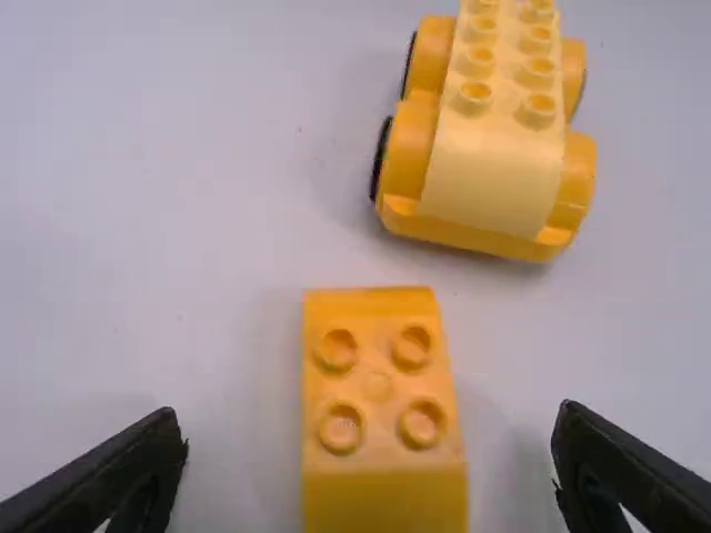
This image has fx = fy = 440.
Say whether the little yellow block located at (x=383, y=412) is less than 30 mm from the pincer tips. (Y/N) Y.
